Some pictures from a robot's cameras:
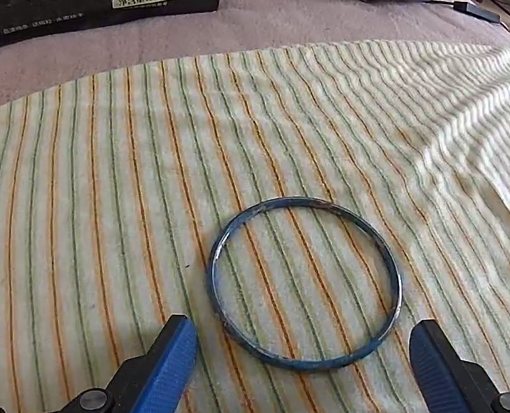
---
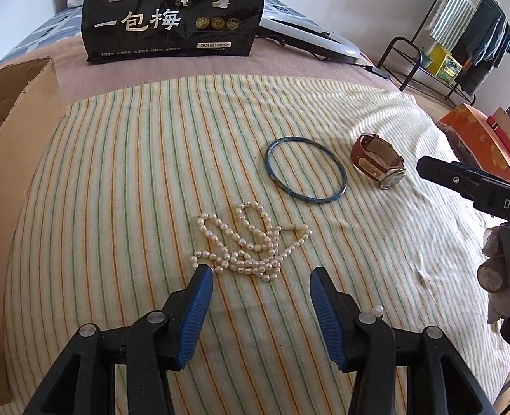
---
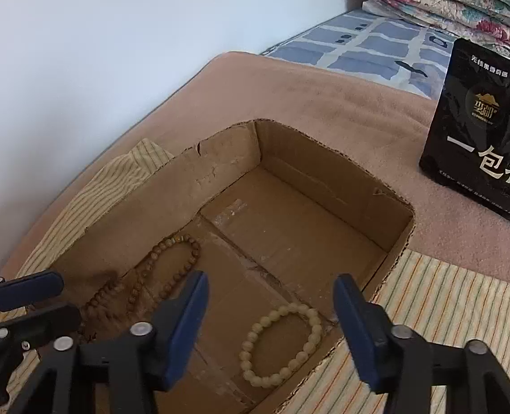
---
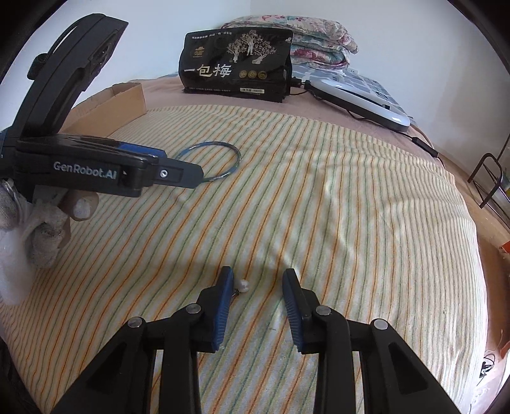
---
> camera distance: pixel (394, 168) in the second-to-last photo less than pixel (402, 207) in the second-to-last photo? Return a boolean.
False
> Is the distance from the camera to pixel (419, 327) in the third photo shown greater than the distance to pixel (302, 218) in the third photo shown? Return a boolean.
False
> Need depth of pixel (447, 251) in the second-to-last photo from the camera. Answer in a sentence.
The distance between the lens and pixel (447, 251) in the second-to-last photo is 7.9 inches.
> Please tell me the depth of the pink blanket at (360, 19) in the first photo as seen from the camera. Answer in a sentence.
Along the camera's viewing axis, the pink blanket at (360, 19) in the first photo is 11.1 inches out.
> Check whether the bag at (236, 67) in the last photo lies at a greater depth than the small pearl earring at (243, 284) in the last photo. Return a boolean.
True
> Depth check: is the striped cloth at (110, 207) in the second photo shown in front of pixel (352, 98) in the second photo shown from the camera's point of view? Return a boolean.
True
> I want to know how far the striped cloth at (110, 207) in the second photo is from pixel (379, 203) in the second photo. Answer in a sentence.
The distance of the striped cloth at (110, 207) in the second photo from pixel (379, 203) in the second photo is about 8.3 inches.
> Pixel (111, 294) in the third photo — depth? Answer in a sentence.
Pixel (111, 294) in the third photo lies at roughly 8.3 inches from the camera.
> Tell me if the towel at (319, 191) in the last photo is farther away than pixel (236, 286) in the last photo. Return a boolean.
True
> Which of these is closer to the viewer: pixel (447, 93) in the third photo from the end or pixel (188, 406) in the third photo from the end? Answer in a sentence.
Of pixel (447, 93) in the third photo from the end and pixel (188, 406) in the third photo from the end, the camera is closer to pixel (188, 406) in the third photo from the end.
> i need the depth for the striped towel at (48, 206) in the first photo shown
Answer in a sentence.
The striped towel at (48, 206) in the first photo shown appears at a camera distance of 5.6 inches.
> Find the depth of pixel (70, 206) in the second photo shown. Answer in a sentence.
Pixel (70, 206) in the second photo shown lies at roughly 4.9 inches from the camera.
